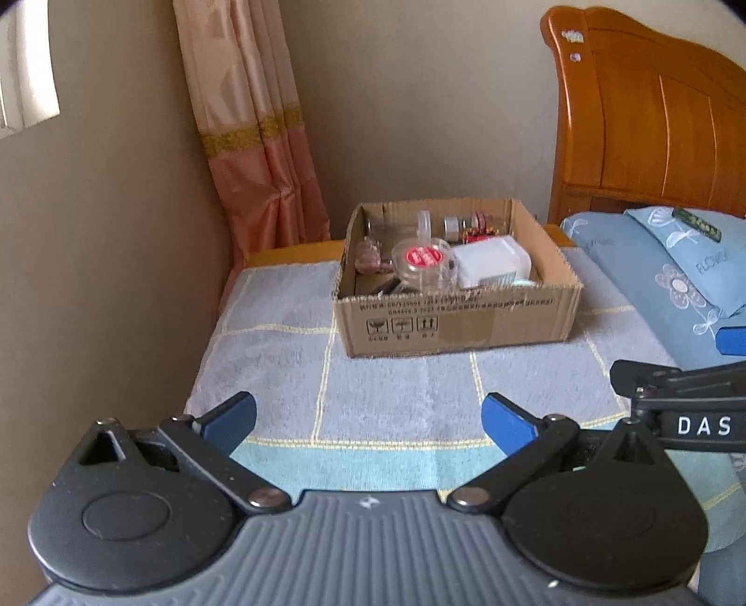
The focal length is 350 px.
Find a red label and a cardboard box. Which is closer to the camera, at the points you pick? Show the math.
Red label: pixel (418, 255), depth: about 40.2 cm
Cardboard box: pixel (433, 322), depth: about 33.1 cm
Depths: 33.1 < 40.2
Answer: cardboard box
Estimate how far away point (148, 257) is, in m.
0.539
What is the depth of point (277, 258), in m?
0.550
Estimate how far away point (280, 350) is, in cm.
38.1
